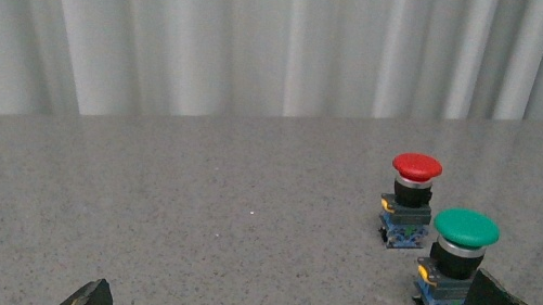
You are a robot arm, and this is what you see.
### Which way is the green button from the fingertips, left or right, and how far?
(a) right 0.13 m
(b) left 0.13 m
(a) right 0.13 m

